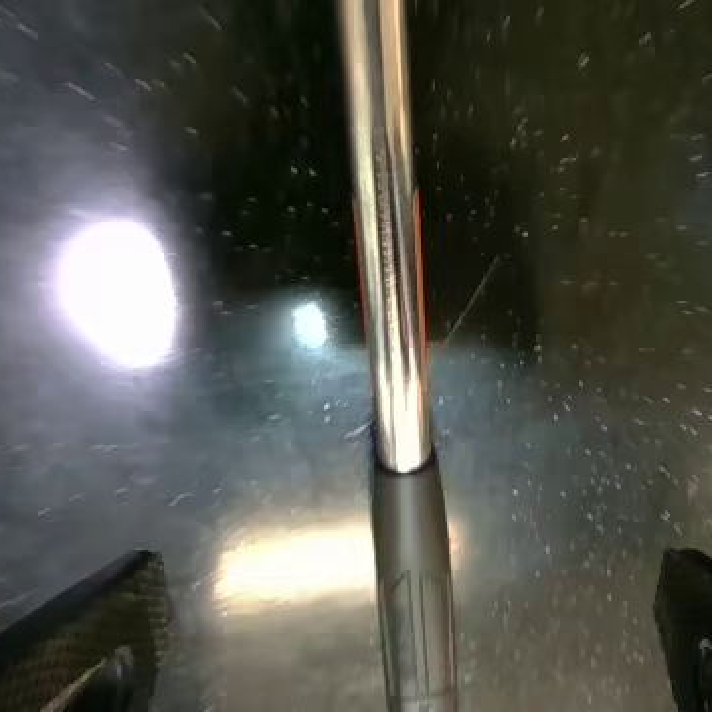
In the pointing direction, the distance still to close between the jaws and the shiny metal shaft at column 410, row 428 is 0.02 meters.
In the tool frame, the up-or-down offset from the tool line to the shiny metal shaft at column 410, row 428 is 0.01 meters up.
